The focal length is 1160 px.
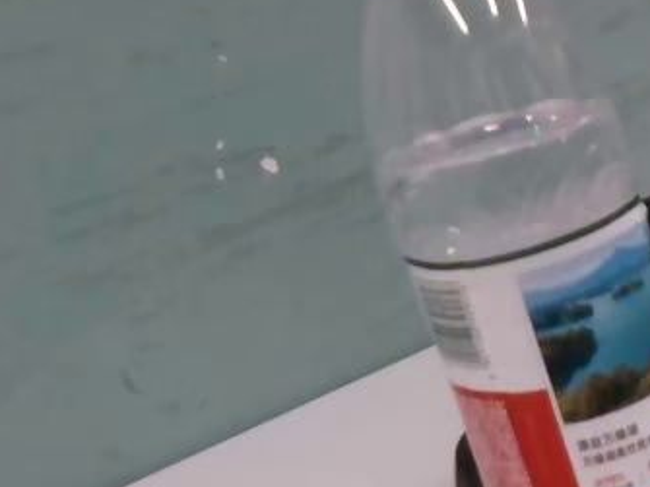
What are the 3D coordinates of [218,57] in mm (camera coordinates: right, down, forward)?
(-53, -92, 574)

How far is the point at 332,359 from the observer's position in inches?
24.17

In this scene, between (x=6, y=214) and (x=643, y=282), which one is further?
(x=6, y=214)

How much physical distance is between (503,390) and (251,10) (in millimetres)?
323

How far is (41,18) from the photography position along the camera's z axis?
21.21 inches

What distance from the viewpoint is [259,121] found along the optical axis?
0.585 meters

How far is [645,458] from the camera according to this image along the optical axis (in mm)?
303

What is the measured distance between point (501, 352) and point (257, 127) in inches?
12.09

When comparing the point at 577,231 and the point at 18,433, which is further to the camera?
the point at 18,433

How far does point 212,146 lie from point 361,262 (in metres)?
0.103

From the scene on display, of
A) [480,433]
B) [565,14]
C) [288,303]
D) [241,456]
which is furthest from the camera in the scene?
[565,14]

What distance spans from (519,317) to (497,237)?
0.82 inches

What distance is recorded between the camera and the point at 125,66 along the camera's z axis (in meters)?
0.556

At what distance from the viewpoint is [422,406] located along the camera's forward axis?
55.7 centimetres

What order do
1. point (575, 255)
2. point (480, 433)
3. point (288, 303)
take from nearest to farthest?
1. point (575, 255)
2. point (480, 433)
3. point (288, 303)

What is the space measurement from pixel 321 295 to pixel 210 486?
0.395 ft

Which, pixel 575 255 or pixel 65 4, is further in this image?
pixel 65 4

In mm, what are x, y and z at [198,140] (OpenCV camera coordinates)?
(-62, -51, 574)

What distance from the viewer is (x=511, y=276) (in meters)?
0.295

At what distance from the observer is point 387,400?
578 millimetres

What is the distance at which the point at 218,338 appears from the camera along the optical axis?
1.928 ft

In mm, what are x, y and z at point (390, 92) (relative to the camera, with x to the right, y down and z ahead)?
(17, -39, 304)

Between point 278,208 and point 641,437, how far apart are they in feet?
1.040
